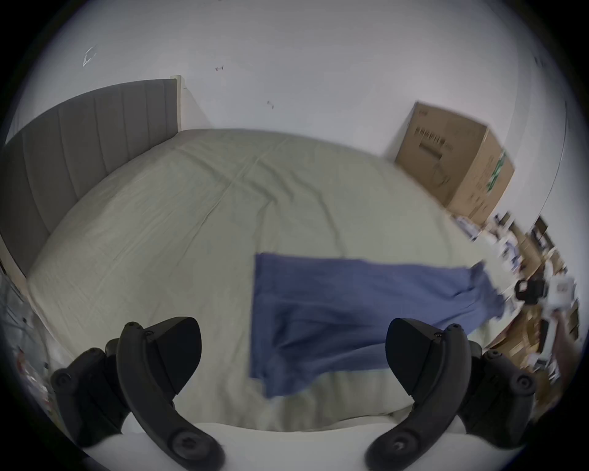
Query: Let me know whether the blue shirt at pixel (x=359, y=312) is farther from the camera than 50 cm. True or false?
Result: False.
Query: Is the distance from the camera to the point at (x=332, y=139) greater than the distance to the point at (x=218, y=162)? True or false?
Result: True.
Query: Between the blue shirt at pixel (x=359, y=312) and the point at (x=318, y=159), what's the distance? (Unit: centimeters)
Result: 59.2 cm.
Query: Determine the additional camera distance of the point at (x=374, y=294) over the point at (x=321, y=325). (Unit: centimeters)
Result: 4.5 cm.
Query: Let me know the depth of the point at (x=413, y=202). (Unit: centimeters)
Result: 56.3 cm.
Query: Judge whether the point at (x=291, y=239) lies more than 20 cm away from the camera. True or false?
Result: True.
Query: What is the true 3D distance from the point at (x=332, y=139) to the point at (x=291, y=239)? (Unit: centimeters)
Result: 96.8 cm.
